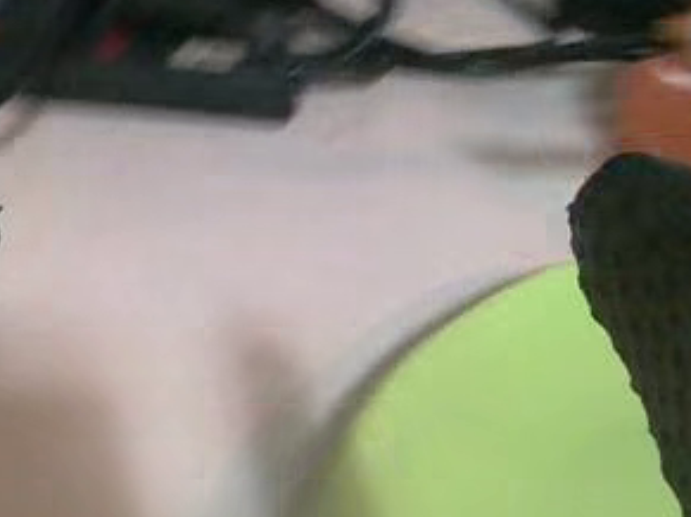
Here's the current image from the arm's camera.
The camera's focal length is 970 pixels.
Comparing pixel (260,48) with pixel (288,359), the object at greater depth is pixel (260,48).
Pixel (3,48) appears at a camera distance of 35.1 cm.
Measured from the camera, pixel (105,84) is 36.1 cm away.
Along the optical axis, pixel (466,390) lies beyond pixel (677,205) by 15.3 cm.
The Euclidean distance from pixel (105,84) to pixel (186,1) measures 4.7 cm.
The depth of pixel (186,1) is 34.5 cm.
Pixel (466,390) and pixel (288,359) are 4.8 cm apart.
